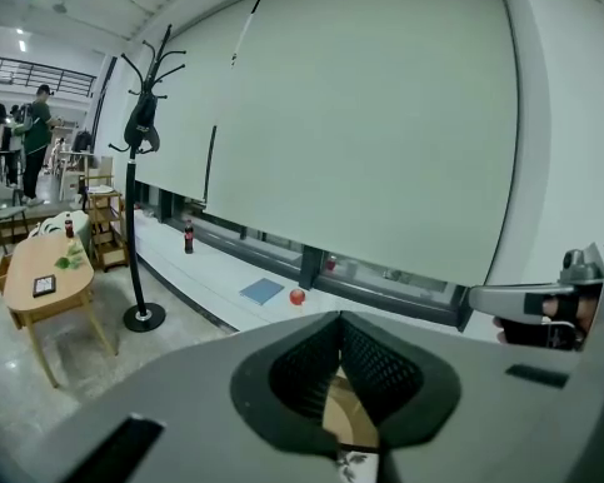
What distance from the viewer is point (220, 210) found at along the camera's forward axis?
1.248 metres

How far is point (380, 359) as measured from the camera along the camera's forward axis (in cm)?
6.9

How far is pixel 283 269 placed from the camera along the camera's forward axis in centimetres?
124.3

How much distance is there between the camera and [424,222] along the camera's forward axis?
710 millimetres

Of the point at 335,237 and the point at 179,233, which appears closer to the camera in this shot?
the point at 335,237

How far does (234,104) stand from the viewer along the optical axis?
104.6cm

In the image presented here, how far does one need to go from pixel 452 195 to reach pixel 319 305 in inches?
31.04

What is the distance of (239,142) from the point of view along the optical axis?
1.072 m

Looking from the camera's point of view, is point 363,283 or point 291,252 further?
point 291,252

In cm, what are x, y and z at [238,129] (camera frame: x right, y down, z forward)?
(-42.1, -68.1, 106.1)

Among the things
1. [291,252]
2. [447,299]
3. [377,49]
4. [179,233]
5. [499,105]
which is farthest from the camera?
[179,233]

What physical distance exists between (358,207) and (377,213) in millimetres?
92

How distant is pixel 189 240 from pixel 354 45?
62.07 inches

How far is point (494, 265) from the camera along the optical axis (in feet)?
1.969

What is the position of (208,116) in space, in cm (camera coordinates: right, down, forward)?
(-71.6, -86.8, 117.1)

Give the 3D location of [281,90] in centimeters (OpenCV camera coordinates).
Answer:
(-14.6, -83.3, 88.1)

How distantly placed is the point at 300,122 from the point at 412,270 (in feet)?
3.045

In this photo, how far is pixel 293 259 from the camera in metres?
1.319

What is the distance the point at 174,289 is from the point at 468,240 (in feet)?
6.447

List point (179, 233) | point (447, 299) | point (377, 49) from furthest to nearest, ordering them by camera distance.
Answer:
point (179, 233) → point (447, 299) → point (377, 49)

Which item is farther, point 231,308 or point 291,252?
point 291,252

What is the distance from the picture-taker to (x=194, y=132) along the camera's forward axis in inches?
49.60

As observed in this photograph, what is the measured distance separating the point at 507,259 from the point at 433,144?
2.007 feet
